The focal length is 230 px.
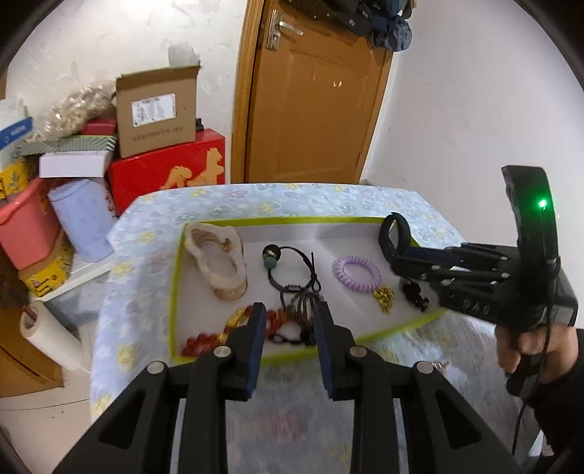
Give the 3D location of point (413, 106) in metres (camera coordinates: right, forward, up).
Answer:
(0.747, 0.986, 0.863)

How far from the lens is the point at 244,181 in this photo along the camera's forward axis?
983mm

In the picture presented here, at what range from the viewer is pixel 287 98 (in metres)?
0.786

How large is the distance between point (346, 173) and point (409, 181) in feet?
1.359

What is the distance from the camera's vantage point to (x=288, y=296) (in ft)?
0.698

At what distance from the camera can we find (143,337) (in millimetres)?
156

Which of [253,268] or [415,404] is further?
[253,268]

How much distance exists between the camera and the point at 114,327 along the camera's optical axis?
153 mm

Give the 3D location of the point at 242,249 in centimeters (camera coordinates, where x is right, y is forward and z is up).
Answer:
(-4.2, 20.0, 0.0)

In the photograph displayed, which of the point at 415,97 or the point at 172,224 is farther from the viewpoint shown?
the point at 415,97

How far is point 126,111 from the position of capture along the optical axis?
1.306ft

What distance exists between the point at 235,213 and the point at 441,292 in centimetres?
26.4

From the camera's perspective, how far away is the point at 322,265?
0.818 feet

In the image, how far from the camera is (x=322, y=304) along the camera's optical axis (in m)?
0.115

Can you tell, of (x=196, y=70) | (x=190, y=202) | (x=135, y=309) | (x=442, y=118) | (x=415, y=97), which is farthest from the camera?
(x=415, y=97)

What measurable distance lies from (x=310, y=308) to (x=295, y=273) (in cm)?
4.6

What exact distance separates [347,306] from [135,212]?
317 mm

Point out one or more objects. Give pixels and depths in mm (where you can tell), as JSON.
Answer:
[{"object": "lilac tub", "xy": [82, 218]}, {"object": "wooden door", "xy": [310, 94], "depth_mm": 826}, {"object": "dark beaded bracelet", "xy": [299, 310]}, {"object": "red carton", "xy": [168, 171], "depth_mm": 595}, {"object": "black band", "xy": [396, 233]}, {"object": "purple coil tie", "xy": [356, 273]}]
